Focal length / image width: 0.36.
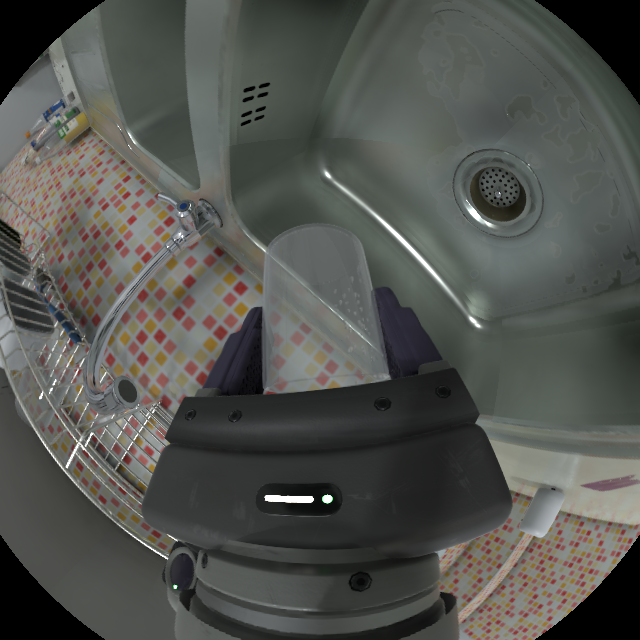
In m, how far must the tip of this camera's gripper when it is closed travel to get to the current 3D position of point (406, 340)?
0.07

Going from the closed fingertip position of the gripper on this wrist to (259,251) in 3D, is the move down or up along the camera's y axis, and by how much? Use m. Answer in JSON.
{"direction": "up", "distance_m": 0.086}

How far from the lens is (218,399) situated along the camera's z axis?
70mm

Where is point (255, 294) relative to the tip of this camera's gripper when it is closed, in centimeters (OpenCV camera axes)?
(-10.6, -3.8, 21.5)

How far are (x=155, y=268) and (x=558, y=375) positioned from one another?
0.53m

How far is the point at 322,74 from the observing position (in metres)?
0.13

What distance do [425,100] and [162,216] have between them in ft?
1.48

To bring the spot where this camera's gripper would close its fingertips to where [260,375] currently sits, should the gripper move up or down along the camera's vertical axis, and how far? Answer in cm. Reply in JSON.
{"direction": "down", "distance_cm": 3.4}

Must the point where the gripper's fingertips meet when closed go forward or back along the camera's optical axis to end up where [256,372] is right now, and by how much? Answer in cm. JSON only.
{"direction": "back", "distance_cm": 3.3}

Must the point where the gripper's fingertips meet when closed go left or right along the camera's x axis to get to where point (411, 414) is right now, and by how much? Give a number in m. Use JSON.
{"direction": "right", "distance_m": 0.023}

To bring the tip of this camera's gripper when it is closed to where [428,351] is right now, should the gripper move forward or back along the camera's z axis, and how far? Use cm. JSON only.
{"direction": "back", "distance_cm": 6.9}

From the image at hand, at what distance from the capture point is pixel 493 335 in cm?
31.4

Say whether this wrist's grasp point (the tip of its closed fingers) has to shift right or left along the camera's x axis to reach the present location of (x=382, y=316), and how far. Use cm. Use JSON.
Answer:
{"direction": "right", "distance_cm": 3.1}

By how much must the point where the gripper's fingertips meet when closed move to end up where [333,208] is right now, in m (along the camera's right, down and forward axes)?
(0.019, -0.159, 0.158)

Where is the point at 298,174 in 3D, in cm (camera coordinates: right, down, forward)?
(-3.1, -20.7, 28.5)

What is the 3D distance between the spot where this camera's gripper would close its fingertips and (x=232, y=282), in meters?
0.26

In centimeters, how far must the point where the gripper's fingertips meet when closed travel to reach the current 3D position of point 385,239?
23.0

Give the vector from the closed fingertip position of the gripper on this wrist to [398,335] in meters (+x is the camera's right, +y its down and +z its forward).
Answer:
(0.034, 0.010, -0.055)

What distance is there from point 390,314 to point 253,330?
74 mm

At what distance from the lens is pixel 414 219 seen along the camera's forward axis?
287 mm
